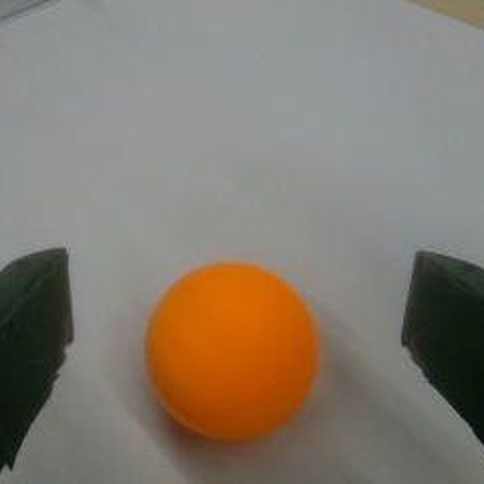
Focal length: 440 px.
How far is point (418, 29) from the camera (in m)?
0.23
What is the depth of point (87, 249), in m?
0.15
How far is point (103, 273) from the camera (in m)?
0.14
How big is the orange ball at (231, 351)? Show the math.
True span ≈ 4.0 cm
Endpoints: (231, 263), (231, 440)
Span in pixels = 440 - 263 = 177 px
